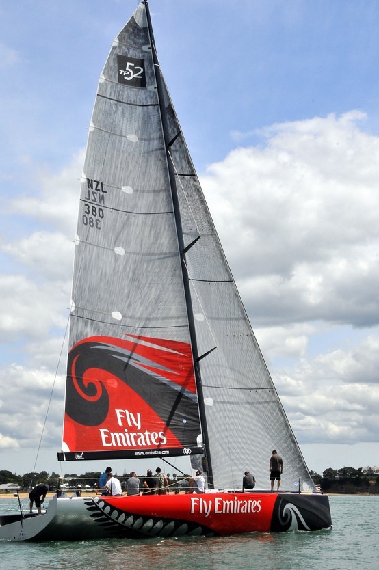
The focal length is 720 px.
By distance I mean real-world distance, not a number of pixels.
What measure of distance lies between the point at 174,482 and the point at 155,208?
8012 mm

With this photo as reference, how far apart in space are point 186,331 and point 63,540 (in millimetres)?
6513

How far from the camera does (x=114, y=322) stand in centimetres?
2052

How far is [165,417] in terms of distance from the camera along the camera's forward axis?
66.8 ft

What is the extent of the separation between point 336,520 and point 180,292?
2048 centimetres

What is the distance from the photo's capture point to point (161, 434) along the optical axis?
20.2 meters

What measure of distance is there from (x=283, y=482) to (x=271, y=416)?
189 centimetres

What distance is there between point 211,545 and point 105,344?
6159mm

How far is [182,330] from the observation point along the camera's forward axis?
20925mm

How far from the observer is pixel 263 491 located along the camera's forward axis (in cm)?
1979

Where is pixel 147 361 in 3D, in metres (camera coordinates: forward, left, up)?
(20.62, 1.20, -2.20)

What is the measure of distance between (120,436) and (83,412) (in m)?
1.24

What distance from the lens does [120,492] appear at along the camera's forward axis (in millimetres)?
18813

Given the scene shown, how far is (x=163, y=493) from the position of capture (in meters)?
20.1

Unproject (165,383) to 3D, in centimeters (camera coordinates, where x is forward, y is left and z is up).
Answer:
(2067, 69, -281)

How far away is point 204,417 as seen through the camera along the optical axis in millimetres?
20776

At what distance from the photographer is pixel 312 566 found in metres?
15.6

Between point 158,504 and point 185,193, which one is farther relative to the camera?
point 185,193

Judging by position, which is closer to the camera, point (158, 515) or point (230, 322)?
point (158, 515)

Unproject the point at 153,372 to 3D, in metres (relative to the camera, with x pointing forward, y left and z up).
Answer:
(20.62, 1.03, -2.51)
